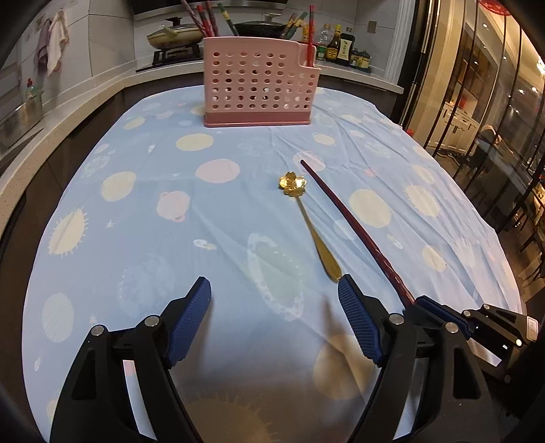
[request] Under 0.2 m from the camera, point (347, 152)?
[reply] nope
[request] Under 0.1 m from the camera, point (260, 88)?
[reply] nope
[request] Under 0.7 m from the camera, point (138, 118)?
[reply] yep
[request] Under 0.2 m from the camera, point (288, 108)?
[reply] nope
